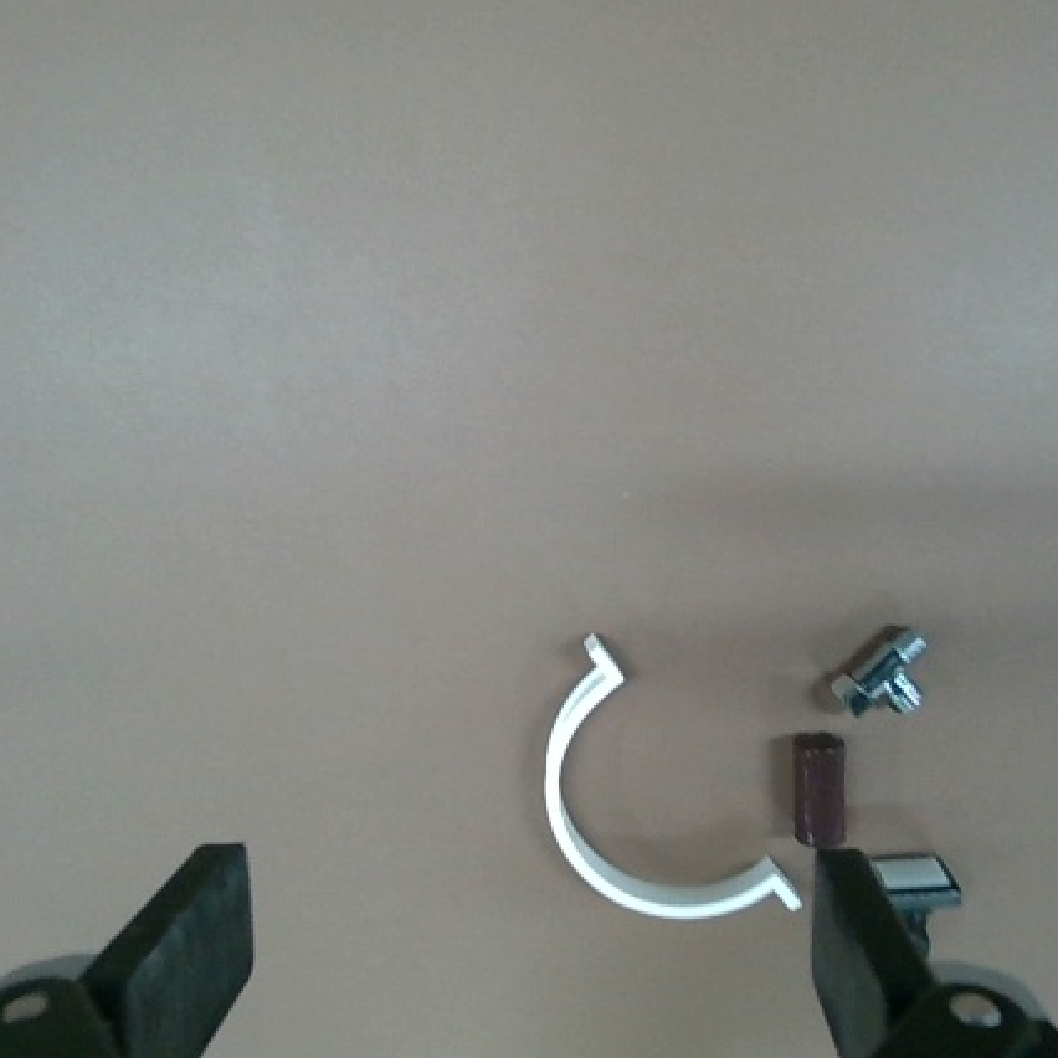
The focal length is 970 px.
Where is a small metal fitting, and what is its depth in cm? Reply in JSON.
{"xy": [872, 684], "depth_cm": 54.6}
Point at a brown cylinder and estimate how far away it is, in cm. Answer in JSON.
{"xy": [818, 751], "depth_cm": 54.7}
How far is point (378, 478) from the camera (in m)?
0.54
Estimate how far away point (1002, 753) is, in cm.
57.7
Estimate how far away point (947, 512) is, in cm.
55.4
